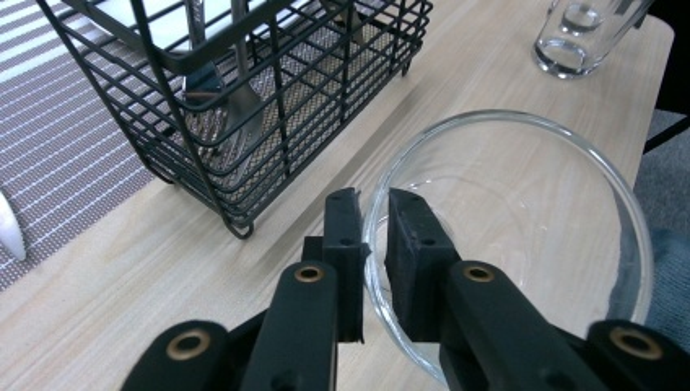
Query: Guess how far the spot at pixel (358,251) is from the lens.
Result: 8.0 cm.
Query: I'd like the distance from the camera to the spot at pixel (417,303).
Result: 7.9 cm.
Query: What distance is the spot at pixel (427,338) from the camera at?
Result: 8.1 cm.
Query: Could you check if the spot at pixel (319,158) is closer to the camera than 10 cm?
Result: No.
